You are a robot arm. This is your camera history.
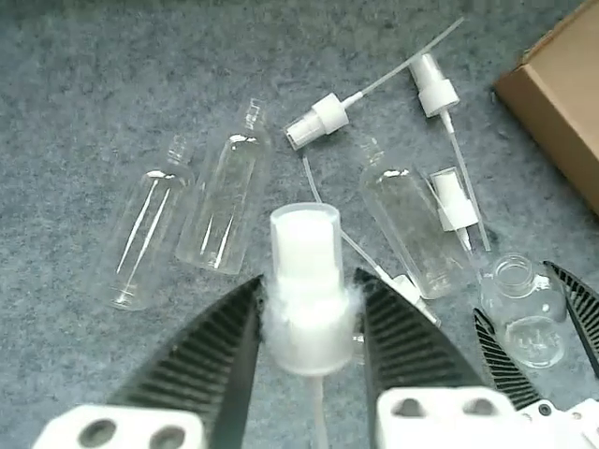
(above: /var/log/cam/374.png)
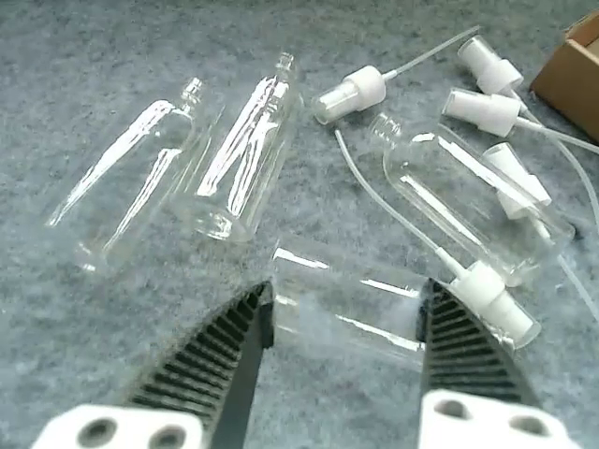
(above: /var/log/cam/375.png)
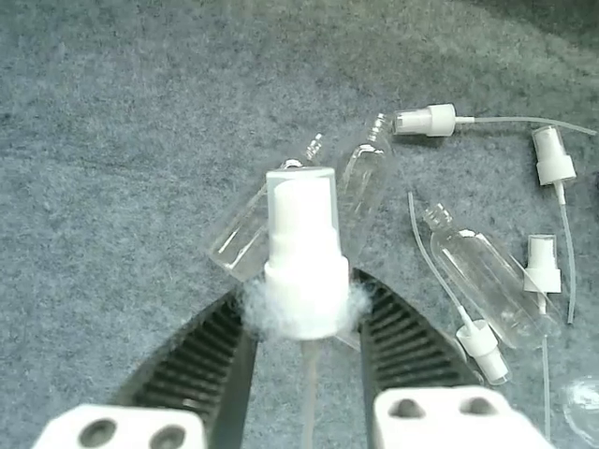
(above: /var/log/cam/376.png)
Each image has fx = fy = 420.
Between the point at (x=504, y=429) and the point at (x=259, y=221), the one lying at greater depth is the point at (x=259, y=221).
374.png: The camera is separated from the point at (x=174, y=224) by 11.5 in.
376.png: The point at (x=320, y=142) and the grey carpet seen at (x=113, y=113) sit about 6.1 in from each other.
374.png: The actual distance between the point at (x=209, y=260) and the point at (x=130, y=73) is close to 5.5 in.
